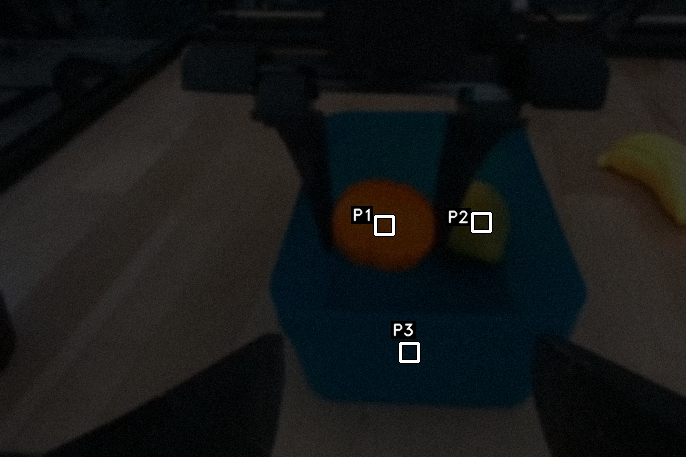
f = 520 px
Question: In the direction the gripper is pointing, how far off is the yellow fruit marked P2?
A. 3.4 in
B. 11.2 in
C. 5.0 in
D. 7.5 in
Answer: D.

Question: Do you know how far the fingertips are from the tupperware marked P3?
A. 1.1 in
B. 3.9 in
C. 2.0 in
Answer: B.

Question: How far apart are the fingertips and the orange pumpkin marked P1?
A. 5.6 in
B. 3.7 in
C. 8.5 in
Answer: A.

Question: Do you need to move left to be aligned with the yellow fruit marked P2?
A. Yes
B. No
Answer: B.

